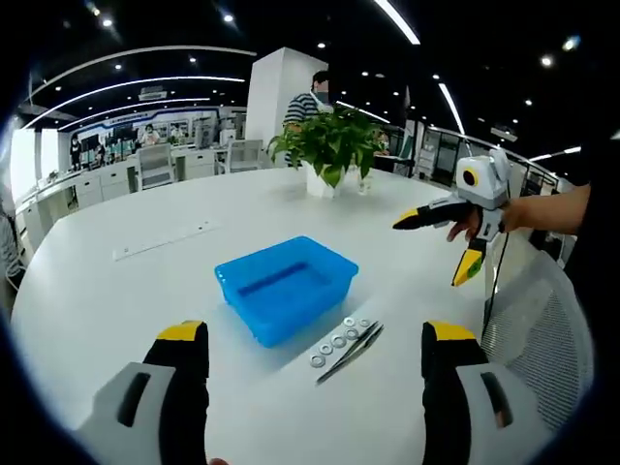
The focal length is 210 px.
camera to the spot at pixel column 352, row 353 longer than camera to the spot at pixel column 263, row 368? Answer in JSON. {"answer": true}
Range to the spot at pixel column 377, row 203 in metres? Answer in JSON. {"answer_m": 0.766}
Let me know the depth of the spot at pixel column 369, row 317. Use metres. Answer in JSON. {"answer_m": 0.267}
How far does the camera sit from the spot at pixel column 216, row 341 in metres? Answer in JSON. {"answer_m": 0.201}
